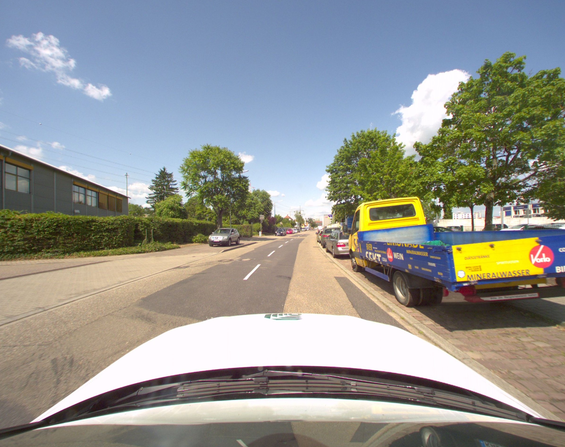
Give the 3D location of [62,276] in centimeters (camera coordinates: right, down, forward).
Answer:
(-757, 180, 775)

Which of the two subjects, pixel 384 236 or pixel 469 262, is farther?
pixel 384 236

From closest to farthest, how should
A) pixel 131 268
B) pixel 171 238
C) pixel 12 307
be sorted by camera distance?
pixel 12 307 → pixel 131 268 → pixel 171 238

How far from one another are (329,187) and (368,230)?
83.8ft

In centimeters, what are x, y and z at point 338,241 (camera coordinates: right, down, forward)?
(277, 89, 1129)

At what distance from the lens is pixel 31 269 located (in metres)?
9.11

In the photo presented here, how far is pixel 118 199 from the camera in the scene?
3560 cm

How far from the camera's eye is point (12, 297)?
17.7ft

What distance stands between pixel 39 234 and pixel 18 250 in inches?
49.9

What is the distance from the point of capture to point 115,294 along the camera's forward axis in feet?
18.9

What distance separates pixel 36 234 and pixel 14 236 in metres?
0.91

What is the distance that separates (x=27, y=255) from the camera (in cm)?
1175

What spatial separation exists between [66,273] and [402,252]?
11.1 meters

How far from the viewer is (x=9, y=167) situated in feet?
55.3

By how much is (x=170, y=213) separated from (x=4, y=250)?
37.6 m

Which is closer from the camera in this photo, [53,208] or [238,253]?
[238,253]

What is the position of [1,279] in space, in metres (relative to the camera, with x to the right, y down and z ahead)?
(-9.27, 1.81, 7.39)

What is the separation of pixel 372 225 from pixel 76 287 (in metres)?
8.78

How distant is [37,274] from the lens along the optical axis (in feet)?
26.8

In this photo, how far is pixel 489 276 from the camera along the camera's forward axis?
2.92 m

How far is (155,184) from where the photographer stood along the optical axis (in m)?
64.5

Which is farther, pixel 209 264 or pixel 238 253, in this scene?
pixel 238 253

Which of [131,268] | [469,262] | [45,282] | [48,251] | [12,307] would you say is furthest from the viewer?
[48,251]
